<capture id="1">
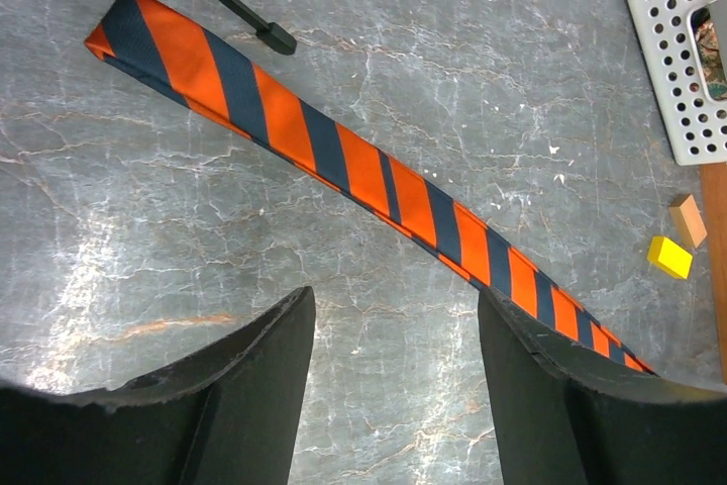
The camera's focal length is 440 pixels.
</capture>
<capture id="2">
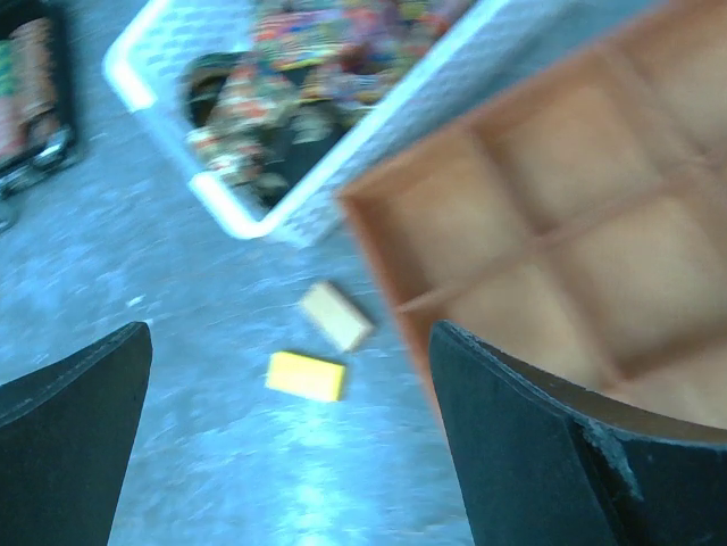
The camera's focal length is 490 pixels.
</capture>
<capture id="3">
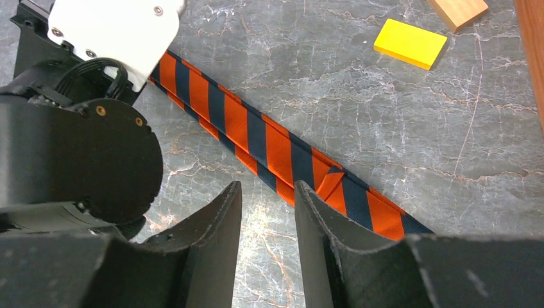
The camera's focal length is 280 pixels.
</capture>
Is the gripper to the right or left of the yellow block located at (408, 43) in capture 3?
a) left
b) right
a) left
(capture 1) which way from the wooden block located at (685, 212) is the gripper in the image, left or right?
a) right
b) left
b) left
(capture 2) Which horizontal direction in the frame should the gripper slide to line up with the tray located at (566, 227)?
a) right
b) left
a) right
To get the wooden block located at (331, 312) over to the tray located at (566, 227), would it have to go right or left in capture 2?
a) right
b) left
a) right
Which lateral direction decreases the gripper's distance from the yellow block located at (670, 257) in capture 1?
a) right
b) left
a) right
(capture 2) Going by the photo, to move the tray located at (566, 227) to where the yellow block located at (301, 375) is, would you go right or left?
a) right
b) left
b) left
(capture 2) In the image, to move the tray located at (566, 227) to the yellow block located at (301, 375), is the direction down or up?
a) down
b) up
a) down
